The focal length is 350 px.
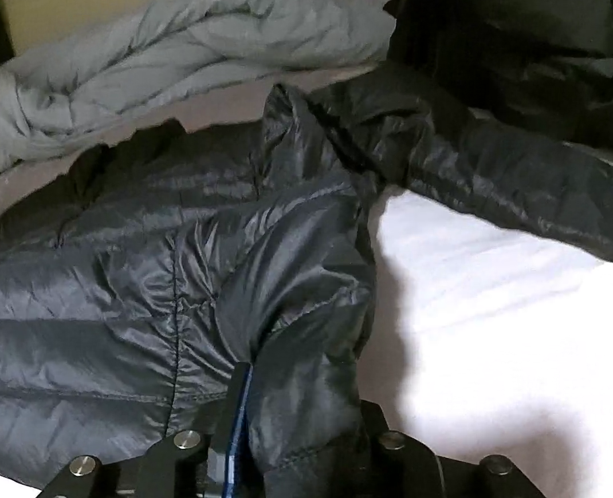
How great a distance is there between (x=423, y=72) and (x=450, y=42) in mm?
95

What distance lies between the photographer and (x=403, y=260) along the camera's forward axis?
0.208 metres

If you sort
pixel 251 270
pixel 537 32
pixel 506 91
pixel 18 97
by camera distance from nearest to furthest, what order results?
pixel 251 270 → pixel 537 32 → pixel 506 91 → pixel 18 97

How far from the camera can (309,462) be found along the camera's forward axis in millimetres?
72

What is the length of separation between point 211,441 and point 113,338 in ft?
0.422

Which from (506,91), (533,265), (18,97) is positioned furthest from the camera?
(18,97)

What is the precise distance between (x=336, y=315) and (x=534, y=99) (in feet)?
1.116

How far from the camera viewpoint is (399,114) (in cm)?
25.1

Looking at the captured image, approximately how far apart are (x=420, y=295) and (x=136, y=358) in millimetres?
155

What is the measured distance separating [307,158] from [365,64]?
52.5 centimetres

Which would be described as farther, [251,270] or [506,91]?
[506,91]

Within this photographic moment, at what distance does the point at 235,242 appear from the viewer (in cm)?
19.0

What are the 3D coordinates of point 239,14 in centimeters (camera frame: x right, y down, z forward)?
(-12.5, -46.6, 57.5)

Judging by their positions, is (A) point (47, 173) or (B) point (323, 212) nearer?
(B) point (323, 212)

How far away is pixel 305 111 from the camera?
231 mm

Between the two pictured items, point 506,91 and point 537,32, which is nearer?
point 537,32

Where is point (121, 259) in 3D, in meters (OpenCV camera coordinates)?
(-0.117, 0.005, 0.203)

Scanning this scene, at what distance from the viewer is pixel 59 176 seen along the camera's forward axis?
1.329 feet

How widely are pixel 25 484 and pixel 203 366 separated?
13.7 centimetres

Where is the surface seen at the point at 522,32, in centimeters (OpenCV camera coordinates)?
(20.6, -21.3, 24.3)

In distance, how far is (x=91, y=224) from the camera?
0.925 ft

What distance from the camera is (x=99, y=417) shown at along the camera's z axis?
0.135 m

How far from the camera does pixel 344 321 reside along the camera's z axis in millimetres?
116
